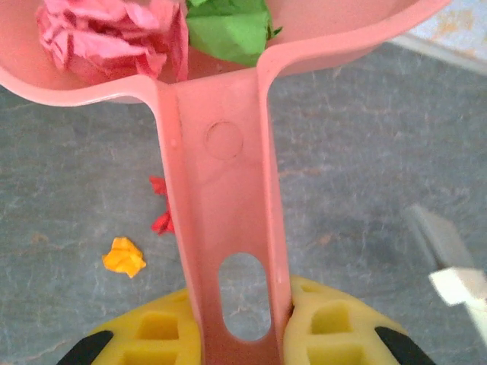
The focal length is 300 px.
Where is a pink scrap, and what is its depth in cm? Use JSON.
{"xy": [100, 39], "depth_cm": 8.9}
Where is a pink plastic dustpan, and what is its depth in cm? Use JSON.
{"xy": [211, 117], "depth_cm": 7.5}
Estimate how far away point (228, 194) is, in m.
0.078
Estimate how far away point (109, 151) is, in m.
0.399
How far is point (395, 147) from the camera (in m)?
0.468
